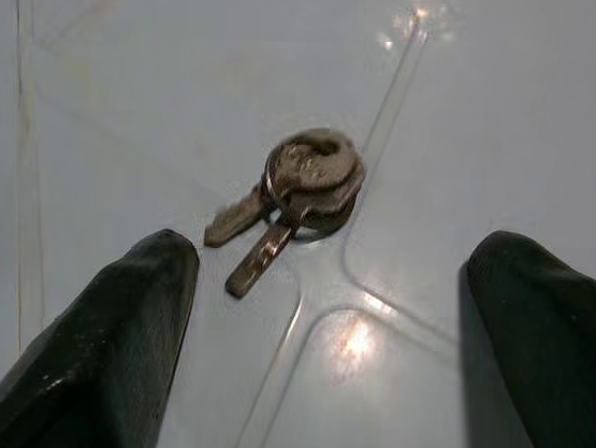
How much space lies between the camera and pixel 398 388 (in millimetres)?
93

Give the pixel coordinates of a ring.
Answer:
[292,193]

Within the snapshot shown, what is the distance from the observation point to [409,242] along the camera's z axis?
4.34 inches

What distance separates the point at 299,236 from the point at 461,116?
0.065m

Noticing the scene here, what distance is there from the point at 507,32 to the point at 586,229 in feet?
0.260

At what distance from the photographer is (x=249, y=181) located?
118 millimetres

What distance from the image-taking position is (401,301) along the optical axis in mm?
103

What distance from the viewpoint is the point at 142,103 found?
0.427ft

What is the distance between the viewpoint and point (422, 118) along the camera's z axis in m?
0.131

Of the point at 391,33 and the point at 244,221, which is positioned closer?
the point at 244,221

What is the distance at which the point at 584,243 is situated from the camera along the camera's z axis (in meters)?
0.111

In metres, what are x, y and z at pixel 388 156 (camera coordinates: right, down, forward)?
(0.026, -0.019, 0.123)

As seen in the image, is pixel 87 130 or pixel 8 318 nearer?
pixel 8 318

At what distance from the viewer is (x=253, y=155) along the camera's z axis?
0.122 meters

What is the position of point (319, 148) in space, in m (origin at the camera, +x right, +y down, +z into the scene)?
(0.006, -0.021, 0.119)

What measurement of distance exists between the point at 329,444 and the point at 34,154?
0.353 ft

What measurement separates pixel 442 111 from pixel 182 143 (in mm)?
79

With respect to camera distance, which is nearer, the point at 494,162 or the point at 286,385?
the point at 286,385
